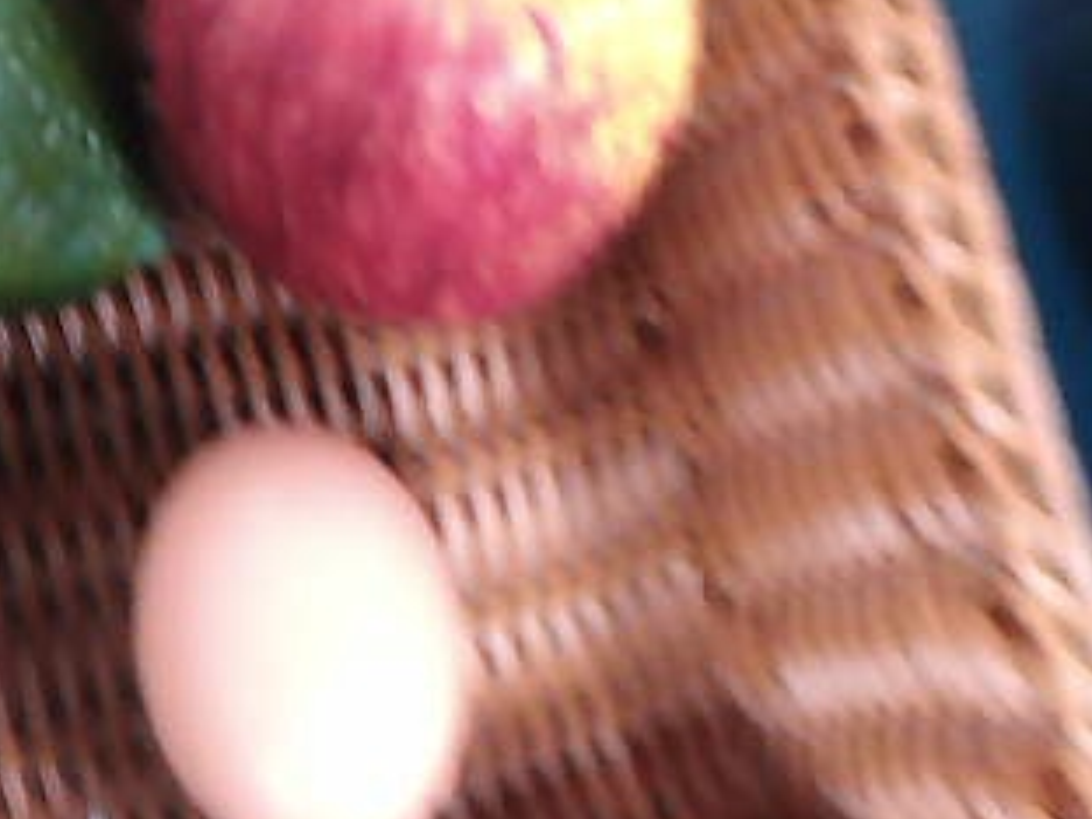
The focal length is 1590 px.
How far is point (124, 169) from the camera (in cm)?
20.9
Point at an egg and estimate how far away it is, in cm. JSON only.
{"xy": [306, 652], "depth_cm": 20.0}
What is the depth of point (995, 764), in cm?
21.3
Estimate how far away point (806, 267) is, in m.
0.223
